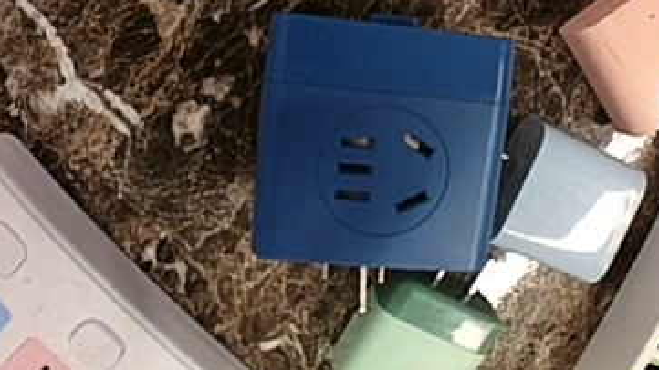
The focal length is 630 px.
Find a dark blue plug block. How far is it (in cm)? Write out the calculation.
Pixel: (382, 130)
Edges: (371, 264), (393, 21)
Apparent size = sqrt((393 - 371)^2 + (264 - 21)^2) = 244 px
Real size: about 5.8 cm
Depth = focal length * real size / apparent size = 630 * 5.8 / 244 = 15.0 cm
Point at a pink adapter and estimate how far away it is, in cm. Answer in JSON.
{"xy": [638, 42], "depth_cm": 18.5}
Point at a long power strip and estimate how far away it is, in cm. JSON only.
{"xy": [10, 288], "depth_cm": 16.5}
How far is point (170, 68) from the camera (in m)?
0.195
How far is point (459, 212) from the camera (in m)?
0.148
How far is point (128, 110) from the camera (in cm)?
19.5
